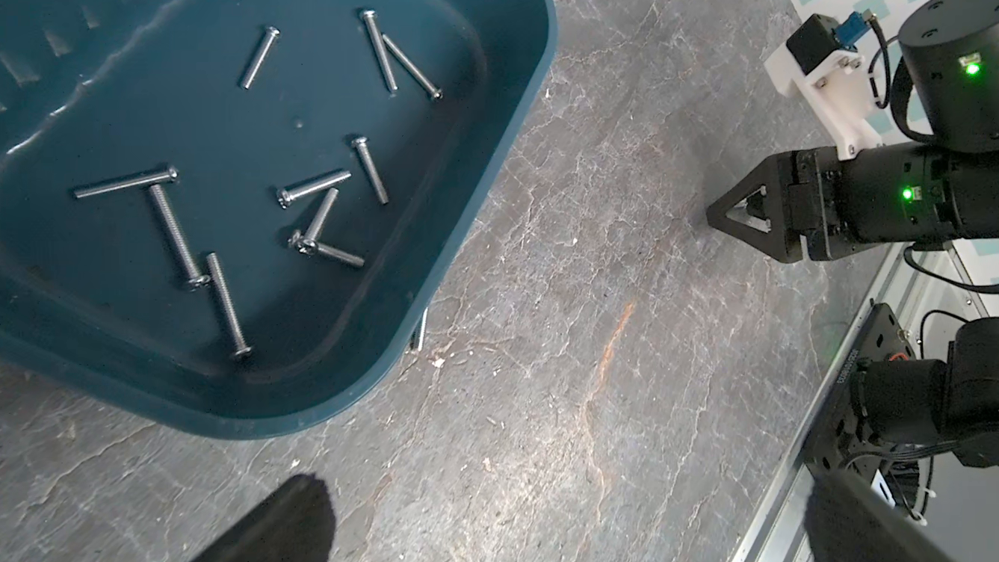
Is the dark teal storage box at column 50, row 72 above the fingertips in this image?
Yes.
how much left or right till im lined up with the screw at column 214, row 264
Left 14.3 cm.
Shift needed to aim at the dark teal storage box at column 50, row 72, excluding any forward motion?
Left 19.1 cm, up 5.1 cm.
